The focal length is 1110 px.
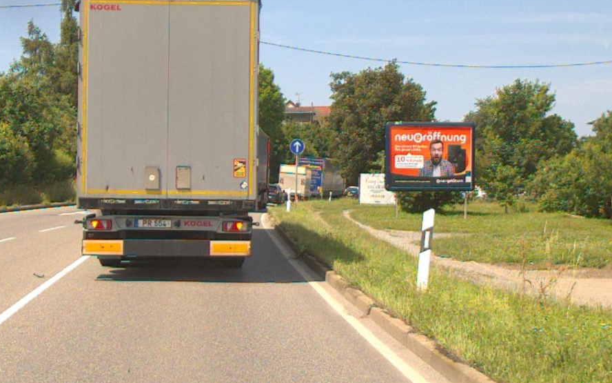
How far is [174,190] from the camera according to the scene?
50.2 feet

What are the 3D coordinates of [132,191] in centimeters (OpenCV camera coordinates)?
(-239, 0, 1526)

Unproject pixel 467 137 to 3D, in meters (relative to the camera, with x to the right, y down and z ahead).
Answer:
(6.98, -2.23, 49.05)

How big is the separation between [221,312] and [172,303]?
1.08m

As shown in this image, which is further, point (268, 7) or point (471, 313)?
point (268, 7)

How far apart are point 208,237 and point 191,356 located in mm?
7052

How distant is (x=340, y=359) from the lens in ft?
30.6

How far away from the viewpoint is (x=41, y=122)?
5156cm

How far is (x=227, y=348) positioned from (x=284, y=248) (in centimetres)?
1327

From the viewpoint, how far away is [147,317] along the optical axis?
11609 mm

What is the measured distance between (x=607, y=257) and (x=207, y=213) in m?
12.3

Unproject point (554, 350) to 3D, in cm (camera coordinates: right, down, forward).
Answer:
(178, 109, 818)

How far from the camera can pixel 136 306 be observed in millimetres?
12636

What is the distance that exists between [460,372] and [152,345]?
2.83 metres

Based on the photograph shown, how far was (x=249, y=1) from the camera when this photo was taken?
15345 millimetres

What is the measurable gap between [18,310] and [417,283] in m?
4.47

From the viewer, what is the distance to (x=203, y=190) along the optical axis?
1535 cm

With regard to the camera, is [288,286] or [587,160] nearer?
[288,286]

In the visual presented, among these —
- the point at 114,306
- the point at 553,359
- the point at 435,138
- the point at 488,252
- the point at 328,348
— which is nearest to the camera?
the point at 553,359

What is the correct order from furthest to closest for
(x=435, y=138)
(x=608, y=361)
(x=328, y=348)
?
(x=435, y=138) → (x=328, y=348) → (x=608, y=361)

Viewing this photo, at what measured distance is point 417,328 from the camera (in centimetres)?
1035

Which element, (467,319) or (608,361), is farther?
(467,319)

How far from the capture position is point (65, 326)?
1078 cm
